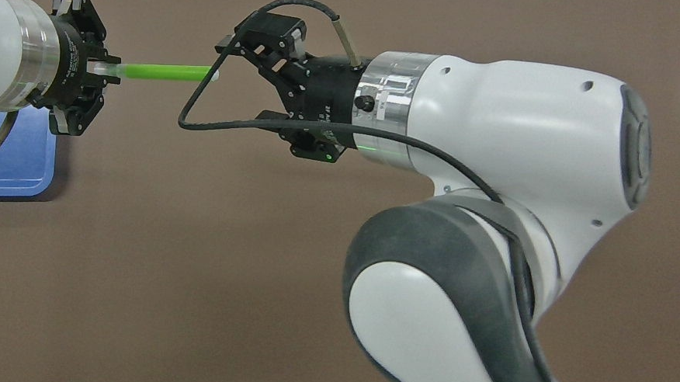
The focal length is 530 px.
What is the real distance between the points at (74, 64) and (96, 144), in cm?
47.3
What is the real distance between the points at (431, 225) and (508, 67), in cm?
12.3
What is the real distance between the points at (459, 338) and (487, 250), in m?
0.046
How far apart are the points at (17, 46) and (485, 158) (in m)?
0.306
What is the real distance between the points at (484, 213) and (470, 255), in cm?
4.3
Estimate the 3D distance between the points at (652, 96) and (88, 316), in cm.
98.6
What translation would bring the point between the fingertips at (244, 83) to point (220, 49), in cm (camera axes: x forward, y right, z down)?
-3.6, -1.9, -3.0
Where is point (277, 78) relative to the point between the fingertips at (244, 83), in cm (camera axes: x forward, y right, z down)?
-7.5, 3.6, 0.1
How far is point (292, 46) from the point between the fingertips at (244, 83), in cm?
11.3
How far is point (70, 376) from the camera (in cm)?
81.8
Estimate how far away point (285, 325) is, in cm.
83.2
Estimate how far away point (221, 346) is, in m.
0.825
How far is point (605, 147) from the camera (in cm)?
28.9
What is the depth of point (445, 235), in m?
0.277
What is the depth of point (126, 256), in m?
0.849
